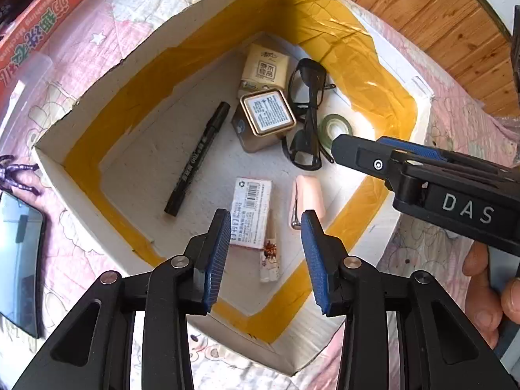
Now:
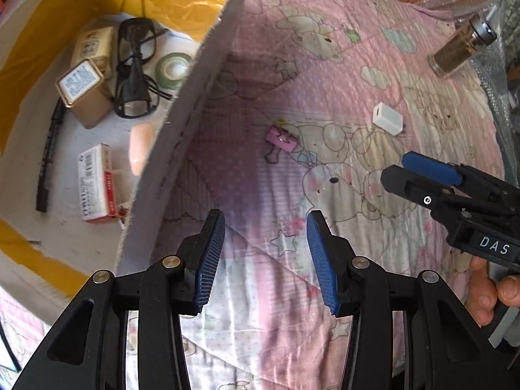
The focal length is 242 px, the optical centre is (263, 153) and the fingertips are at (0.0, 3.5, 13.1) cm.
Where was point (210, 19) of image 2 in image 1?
[379, 105]
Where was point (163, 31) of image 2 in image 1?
[330, 86]
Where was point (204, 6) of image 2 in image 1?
[382, 92]
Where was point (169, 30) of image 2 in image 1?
[336, 87]
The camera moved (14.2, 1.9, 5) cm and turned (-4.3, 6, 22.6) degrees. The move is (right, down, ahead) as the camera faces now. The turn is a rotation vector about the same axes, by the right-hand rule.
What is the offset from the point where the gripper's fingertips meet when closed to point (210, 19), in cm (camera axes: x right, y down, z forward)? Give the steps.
In image 1: (379, 105)
Lens distortion: too large to triangulate
Depth by eye ≈ 24.1 cm
Right of the camera ≈ -6.1 cm
Down from the camera ≈ -15.2 cm
From the fingertips = (right, down, depth) − fingertips = (-6.1, -15.2, 24.1) − (0.0, 3.5, 13.1) = (-6.1, -18.7, 11.0) cm
If I closed now, would that point be between the fingertips? no
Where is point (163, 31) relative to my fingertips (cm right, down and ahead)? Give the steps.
In image 1: (330, 86)
Lens distortion: too large to triangulate
Depth by eye ≈ 26.3 cm
Right of the camera ≈ -12.8 cm
Down from the camera ≈ -15.6 cm
From the fingertips = (right, down, depth) − fingertips = (-12.8, -15.6, 26.3) − (0.0, 3.5, 13.1) = (-12.8, -19.1, 13.2) cm
If I closed now, would that point be between the fingertips? no
